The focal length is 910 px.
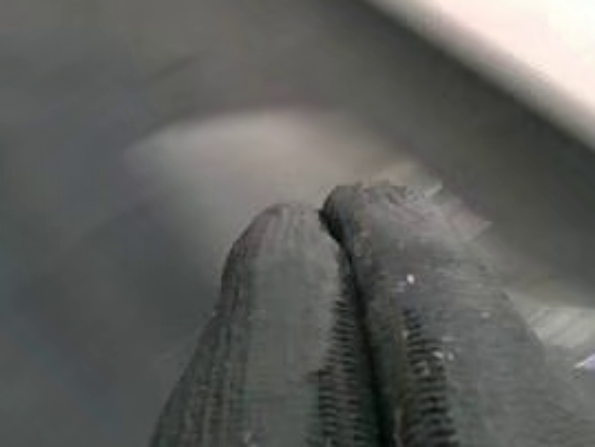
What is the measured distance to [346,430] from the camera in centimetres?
6.5

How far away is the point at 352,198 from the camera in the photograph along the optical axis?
0.092 m

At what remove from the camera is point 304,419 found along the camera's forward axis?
2.53 inches

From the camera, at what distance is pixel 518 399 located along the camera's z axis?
0.217ft

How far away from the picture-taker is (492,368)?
67 millimetres

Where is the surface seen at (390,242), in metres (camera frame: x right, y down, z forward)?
(0.008, 0.002, 0.081)

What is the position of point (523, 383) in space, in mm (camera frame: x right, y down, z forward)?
(16, 11, 67)

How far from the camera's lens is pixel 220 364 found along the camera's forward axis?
70mm

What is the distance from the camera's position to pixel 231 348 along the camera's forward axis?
0.070 meters

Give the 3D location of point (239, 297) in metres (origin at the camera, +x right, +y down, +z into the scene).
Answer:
(-0.005, 0.006, 0.075)

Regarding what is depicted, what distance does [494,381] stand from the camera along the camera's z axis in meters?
0.067

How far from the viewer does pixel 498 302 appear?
0.075m
